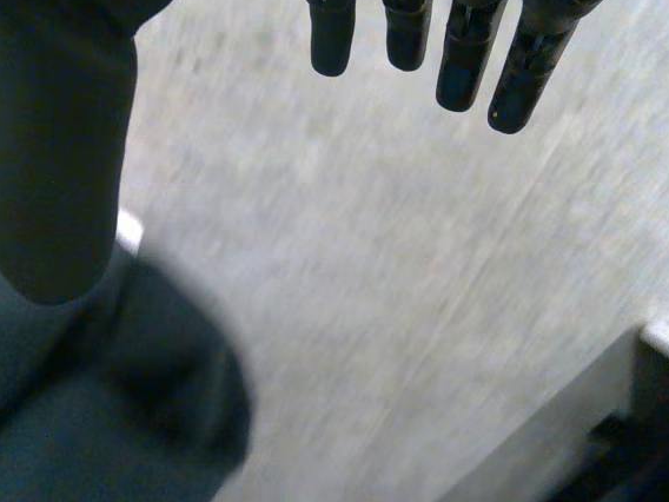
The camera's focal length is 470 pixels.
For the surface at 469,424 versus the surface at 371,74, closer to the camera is the surface at 371,74.
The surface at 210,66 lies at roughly twenty-two inches from the camera.
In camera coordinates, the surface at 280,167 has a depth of twenty-five inches.
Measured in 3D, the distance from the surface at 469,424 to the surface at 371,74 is twenty-nine inches.
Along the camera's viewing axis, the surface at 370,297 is thirty inches out.
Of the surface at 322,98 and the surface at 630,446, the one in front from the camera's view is the surface at 322,98.
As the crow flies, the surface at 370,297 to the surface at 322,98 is thirteen inches.
